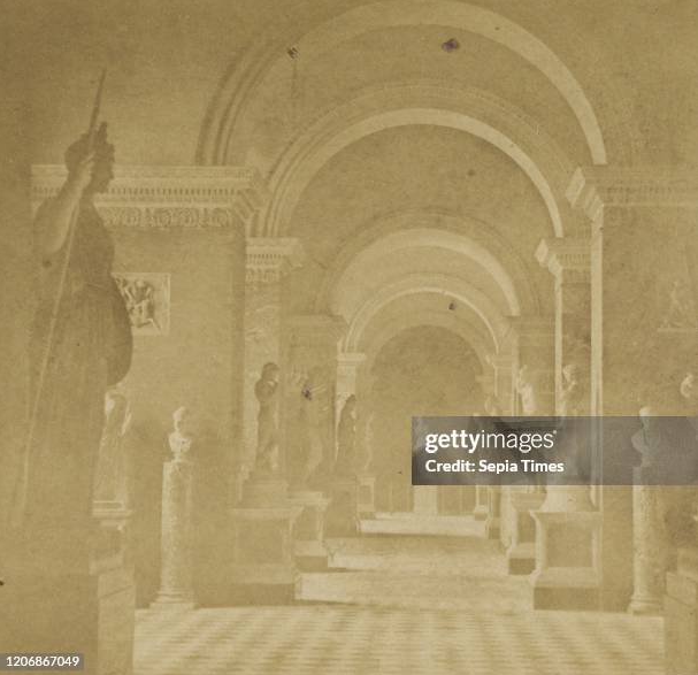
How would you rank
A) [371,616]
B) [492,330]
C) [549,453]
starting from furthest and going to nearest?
[492,330], [549,453], [371,616]

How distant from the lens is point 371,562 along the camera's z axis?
21033 millimetres

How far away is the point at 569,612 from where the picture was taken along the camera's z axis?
1460 cm

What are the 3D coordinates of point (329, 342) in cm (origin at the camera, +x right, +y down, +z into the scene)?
(-35, 8, 2391)

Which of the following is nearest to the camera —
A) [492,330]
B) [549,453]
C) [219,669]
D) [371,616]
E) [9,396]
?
[9,396]

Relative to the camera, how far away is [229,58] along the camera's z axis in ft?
47.2

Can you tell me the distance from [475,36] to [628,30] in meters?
4.06

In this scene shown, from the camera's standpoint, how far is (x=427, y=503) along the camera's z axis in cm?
3932

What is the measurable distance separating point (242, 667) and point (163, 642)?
1498 mm

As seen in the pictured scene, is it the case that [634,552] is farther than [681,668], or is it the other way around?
[634,552]

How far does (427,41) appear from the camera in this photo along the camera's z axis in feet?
60.2

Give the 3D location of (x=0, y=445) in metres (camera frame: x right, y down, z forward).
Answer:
(-2.10, 0.65, 8.08)

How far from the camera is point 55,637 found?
311 inches

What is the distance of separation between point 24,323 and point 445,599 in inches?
342

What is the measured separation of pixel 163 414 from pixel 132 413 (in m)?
0.34

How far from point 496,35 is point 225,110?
322 centimetres

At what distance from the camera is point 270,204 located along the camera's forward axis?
19796mm

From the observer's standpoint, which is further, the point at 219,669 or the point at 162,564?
the point at 162,564

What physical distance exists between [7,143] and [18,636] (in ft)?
13.1

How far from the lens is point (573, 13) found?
14382 mm

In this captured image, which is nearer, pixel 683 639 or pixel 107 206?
pixel 683 639

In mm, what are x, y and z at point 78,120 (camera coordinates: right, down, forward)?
(-2855, -2296, 14131)

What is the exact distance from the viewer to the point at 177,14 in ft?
46.3
